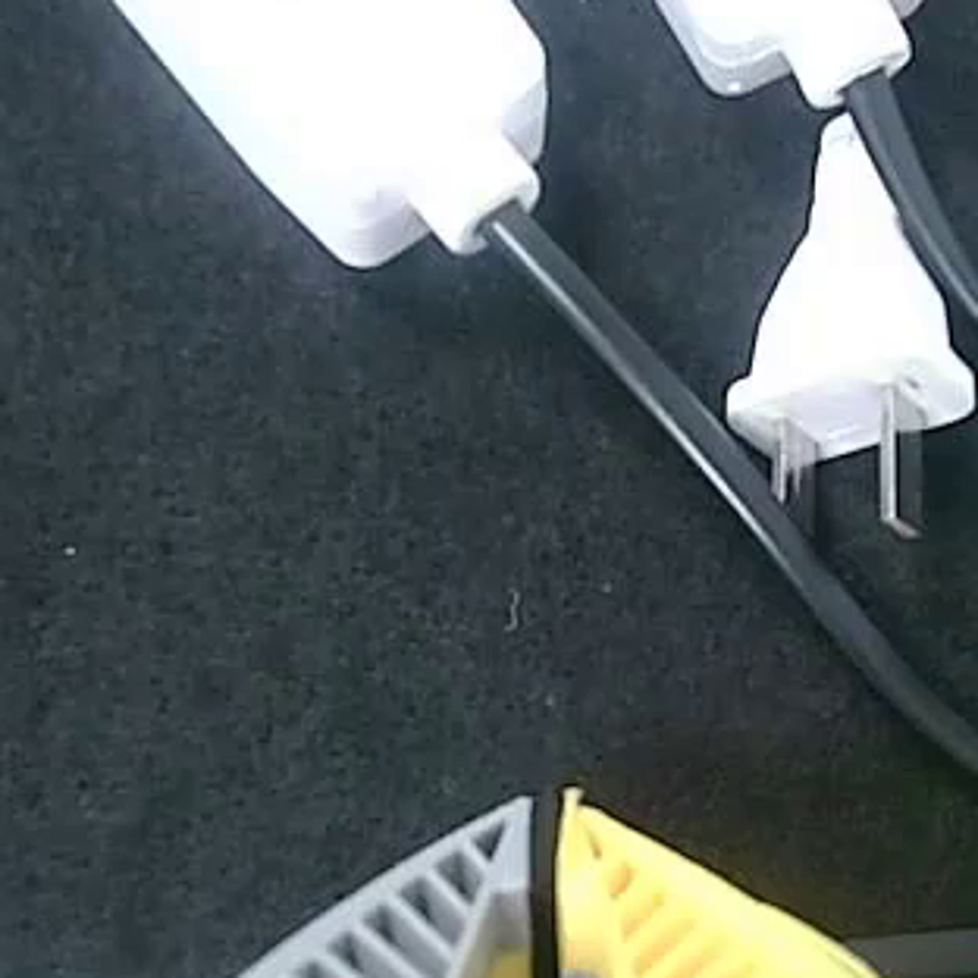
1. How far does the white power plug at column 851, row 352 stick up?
0.016 m
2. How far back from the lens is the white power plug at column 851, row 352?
0.144 m
